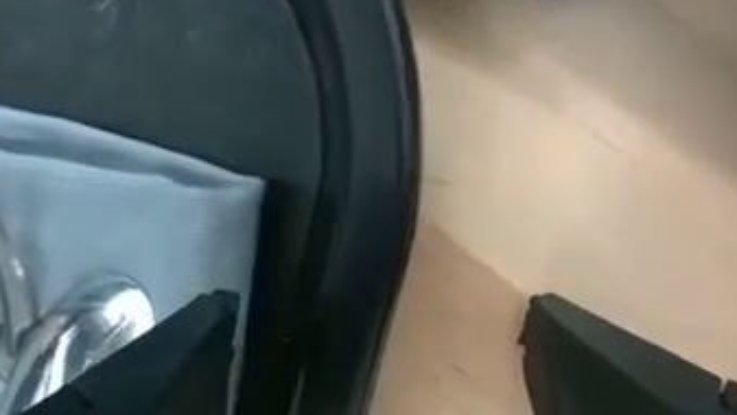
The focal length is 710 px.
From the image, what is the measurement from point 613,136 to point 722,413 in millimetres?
46

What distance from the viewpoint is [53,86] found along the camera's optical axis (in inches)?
5.40

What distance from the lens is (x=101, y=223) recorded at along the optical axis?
0.417 feet

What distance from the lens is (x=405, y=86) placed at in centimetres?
10.3

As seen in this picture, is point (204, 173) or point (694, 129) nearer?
point (694, 129)

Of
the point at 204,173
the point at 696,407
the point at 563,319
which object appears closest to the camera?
the point at 696,407

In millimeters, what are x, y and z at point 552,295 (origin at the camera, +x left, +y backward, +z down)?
(-26, -103, 13)

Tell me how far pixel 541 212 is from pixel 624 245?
13mm

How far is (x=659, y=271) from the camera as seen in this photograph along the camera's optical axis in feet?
0.343

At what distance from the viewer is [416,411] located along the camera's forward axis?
0.121 meters

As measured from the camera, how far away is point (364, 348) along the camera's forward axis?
110 mm

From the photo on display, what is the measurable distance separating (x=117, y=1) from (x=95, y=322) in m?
0.060

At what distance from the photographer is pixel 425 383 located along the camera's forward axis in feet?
0.391

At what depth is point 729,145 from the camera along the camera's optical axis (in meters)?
0.100

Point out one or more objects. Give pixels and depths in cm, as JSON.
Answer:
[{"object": "cloth", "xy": [25, 236], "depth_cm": 13.3}]

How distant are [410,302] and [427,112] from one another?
0.031 meters

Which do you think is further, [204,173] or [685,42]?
[204,173]

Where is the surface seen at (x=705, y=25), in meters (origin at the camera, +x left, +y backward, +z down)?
(-0.046, -0.099, -0.025)
